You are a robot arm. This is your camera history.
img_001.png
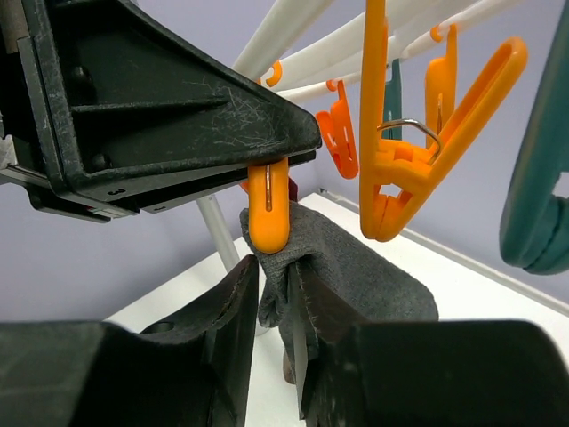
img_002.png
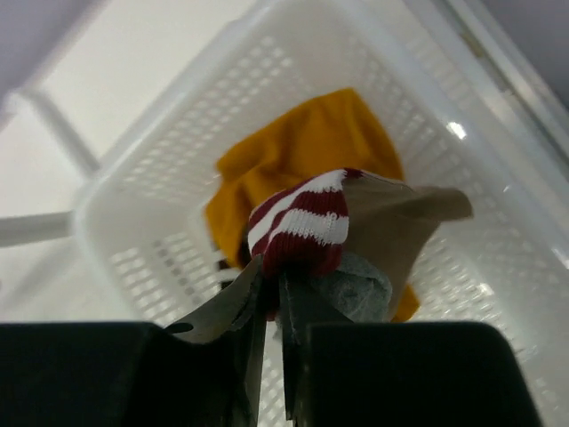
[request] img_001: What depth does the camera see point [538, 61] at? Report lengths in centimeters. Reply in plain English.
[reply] The camera sees point [538, 61] at a depth of 37.6 centimetres.
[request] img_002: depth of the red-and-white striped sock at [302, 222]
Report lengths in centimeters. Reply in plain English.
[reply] The camera is separated from the red-and-white striped sock at [302, 222] by 11.9 centimetres.
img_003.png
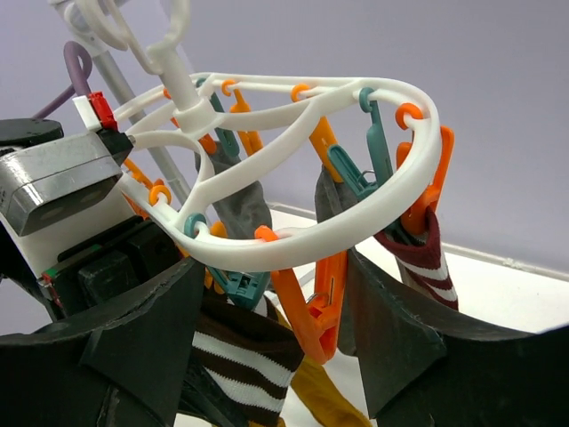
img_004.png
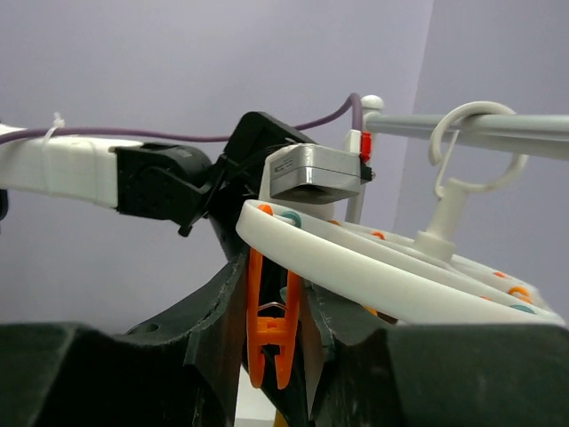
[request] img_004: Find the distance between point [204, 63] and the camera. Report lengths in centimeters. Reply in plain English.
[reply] The picture puts point [204, 63] at a depth of 65.7 centimetres.
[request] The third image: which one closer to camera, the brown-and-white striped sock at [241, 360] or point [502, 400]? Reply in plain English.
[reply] Of the brown-and-white striped sock at [241, 360] and point [502, 400], the one in front from the camera's view is point [502, 400].
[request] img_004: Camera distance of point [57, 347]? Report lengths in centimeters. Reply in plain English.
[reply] Judging by eye, point [57, 347] is 3.3 centimetres from the camera.
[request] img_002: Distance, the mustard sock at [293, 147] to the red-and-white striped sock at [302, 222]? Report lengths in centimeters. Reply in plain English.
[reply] The estimated distance from the red-and-white striped sock at [302, 222] to the mustard sock at [293, 147] is 18.1 centimetres.
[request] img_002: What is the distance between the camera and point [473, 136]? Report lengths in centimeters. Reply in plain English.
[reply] The range from the camera to point [473, 136] is 19.0 centimetres.
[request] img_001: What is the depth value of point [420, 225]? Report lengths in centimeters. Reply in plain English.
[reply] Looking through the camera, point [420, 225] is about 64.2 centimetres away.
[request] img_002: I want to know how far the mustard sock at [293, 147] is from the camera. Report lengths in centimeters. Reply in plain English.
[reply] The mustard sock at [293, 147] has a depth from the camera of 29.0 centimetres.
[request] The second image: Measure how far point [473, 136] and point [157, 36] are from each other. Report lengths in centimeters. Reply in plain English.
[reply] Taking depth into account, point [473, 136] and point [157, 36] are 31.8 centimetres apart.
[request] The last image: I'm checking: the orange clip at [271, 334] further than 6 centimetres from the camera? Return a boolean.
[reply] true
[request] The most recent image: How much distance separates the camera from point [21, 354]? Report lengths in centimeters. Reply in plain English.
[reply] The scene depth at point [21, 354] is 3.2 centimetres.
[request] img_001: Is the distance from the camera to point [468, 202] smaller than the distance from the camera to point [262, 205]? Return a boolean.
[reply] false
